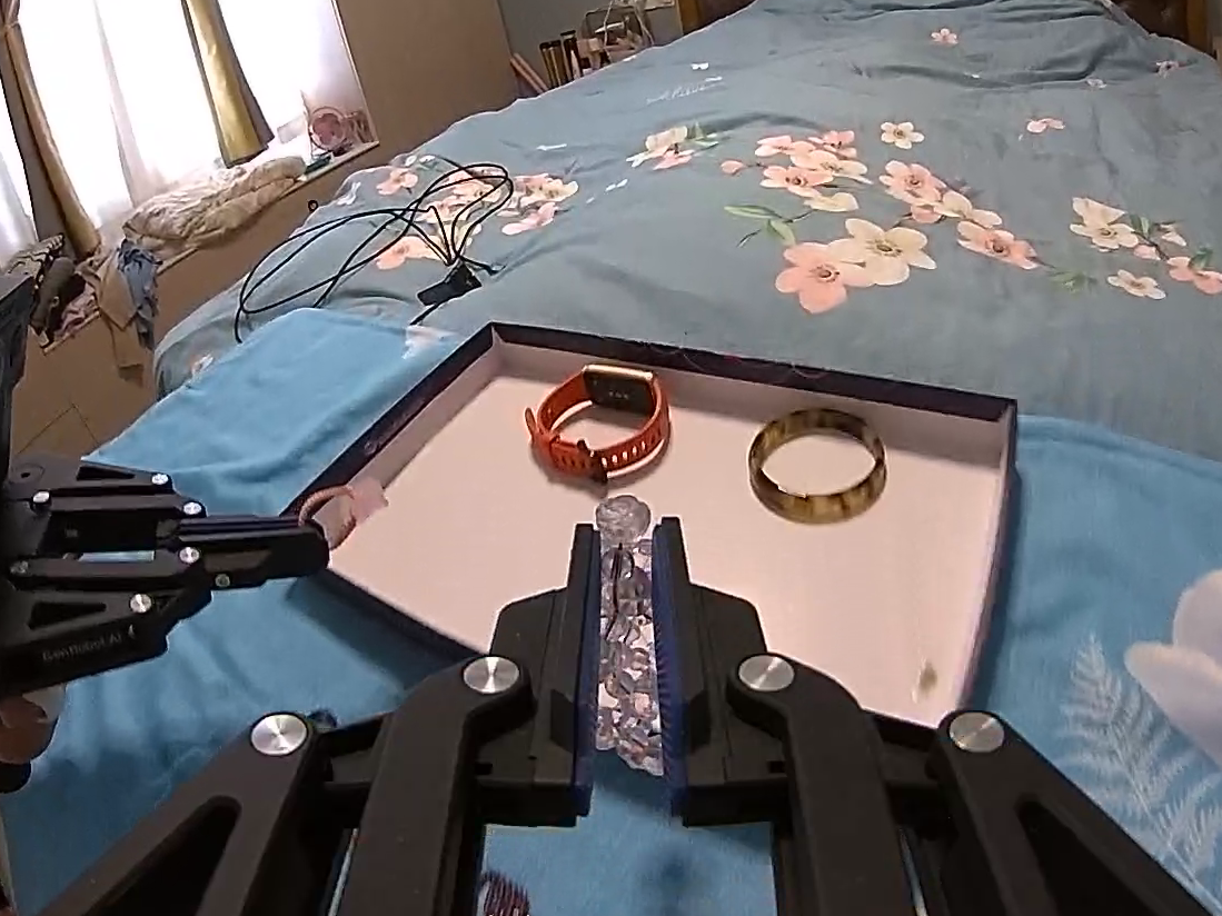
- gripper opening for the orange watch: 0.07 meters.
